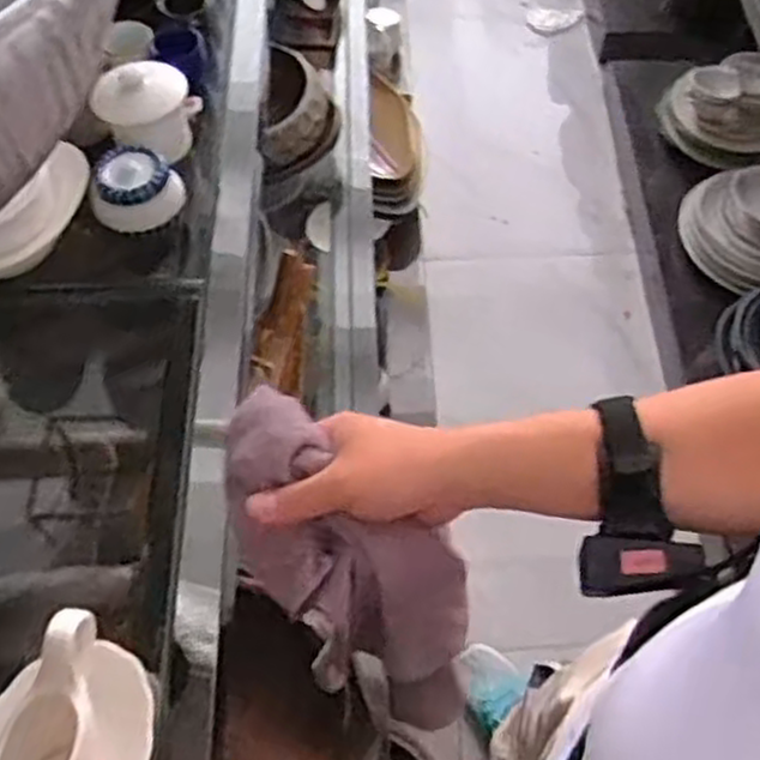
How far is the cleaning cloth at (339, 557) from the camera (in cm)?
57.3
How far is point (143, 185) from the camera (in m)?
0.677
